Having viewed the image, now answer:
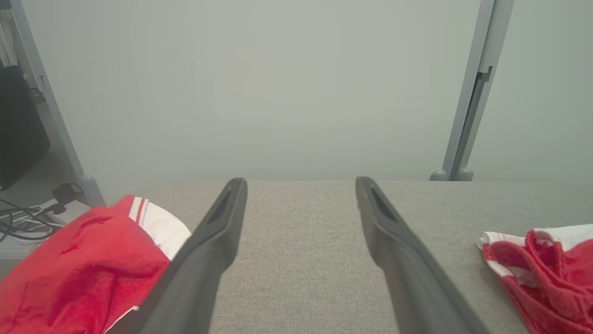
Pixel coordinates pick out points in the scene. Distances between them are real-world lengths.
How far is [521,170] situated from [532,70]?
267mm

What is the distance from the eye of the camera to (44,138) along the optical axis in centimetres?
156.0

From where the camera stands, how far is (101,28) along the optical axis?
574mm

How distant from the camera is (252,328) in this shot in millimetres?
218

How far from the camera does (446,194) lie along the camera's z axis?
15.39 inches

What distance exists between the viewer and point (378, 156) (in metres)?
0.700

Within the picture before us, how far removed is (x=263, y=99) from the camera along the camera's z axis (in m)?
0.641

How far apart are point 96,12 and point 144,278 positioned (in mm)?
610

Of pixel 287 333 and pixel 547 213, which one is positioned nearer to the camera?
pixel 287 333

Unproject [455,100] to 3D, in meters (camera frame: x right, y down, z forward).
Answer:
(0.378, -0.159, 0.631)

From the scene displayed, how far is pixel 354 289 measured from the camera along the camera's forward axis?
0.243 metres

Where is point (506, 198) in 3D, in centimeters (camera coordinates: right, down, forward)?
(29.8, 4.5, 37.2)

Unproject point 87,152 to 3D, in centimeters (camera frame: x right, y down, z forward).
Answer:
(-54.0, -3.7, 71.4)

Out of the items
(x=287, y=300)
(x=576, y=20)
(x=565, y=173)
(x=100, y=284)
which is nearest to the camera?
(x=100, y=284)

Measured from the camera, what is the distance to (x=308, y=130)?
2.213 feet

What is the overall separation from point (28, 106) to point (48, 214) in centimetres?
82.5

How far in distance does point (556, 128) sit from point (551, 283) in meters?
0.685

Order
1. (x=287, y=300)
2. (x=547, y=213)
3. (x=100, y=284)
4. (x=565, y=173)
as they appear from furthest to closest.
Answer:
(x=565, y=173) → (x=547, y=213) → (x=287, y=300) → (x=100, y=284)

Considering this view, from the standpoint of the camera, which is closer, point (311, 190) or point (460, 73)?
point (311, 190)

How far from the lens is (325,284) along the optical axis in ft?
0.818

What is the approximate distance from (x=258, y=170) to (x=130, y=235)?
1.659ft

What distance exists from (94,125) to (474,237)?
81.4 cm

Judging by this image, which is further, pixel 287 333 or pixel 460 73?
pixel 460 73
